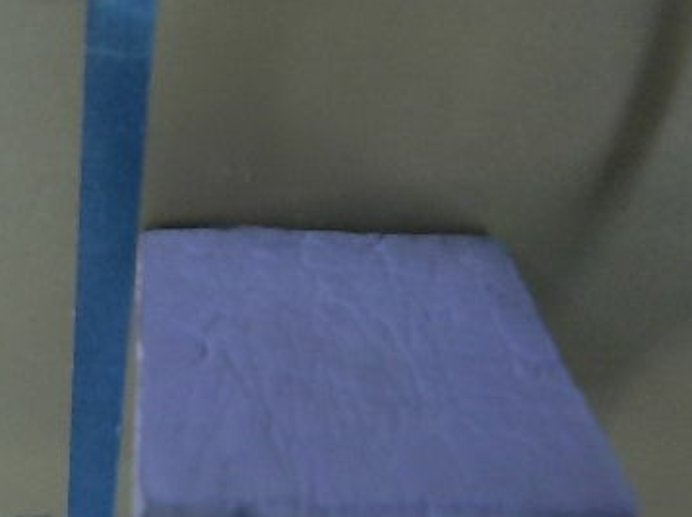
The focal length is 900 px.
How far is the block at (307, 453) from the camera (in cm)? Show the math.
True size ≈ 6.0 cm
Opposite edges: (138, 453), (613, 453)
Size in pixels = 613 − 138 = 475 px
Distance from the camera = focal length × true size / size in pixels = 900 × 6.0 / 475 = 11.4 cm
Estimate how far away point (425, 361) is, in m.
0.125
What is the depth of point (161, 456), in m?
0.111
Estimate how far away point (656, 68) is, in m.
0.142
